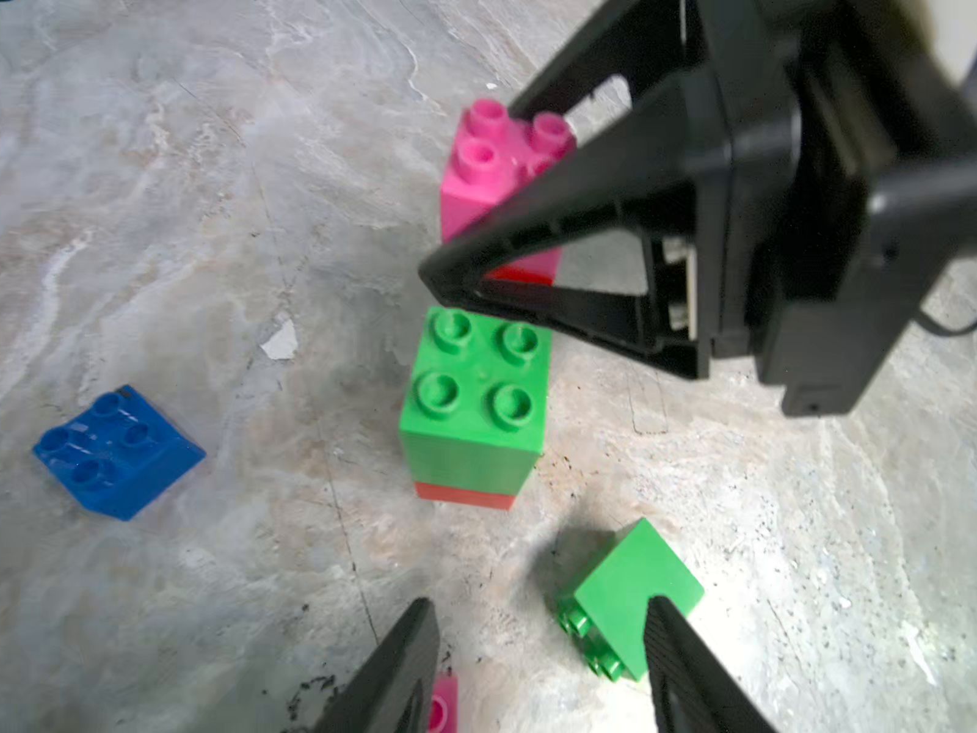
1. How much do the fingers need to go left or right to get in line with the blue brick at (x=118, y=454)?
6 in left
2. Quick one: is the green brick at (x=477, y=395) leftward of the tool tip? Yes or no?
Yes
3. Report the horizontal and vertical correction that brings the gripper in line with the pink brick at (x=505, y=151).
0 in left / 3 in up
4. Along the approach direction, how far is the pink brick at (x=505, y=151) past the fingertips?
2 in
5. How far in the gripper's pointing direction does the blue brick at (x=118, y=454) lie beyond the fingertips?
2 in
6. Teleop check — nudging the hand 0.4 in forward, would it still be short of the green brick at (x=477, y=395)? Yes or no?
Yes
